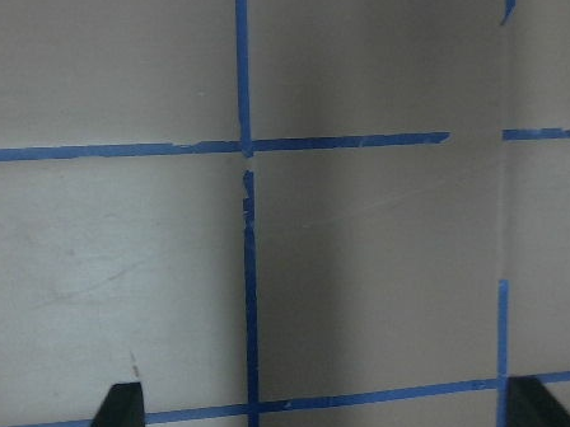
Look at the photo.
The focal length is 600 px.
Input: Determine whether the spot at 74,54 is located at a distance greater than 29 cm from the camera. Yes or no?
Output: yes
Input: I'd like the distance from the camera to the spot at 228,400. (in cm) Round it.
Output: ~55 cm
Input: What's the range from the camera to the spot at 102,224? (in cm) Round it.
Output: ~51 cm
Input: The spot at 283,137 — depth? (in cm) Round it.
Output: ~52 cm
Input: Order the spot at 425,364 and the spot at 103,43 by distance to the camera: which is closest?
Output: the spot at 103,43
